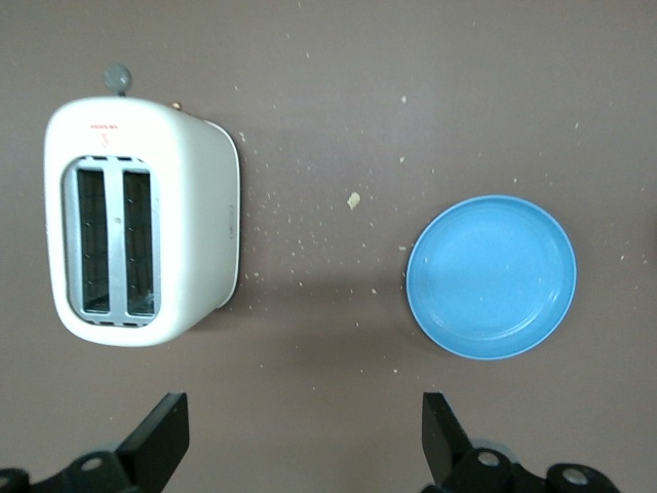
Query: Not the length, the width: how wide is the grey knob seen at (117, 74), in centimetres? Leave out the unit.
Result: 2.5
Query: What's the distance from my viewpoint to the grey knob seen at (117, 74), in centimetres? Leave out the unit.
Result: 33.9
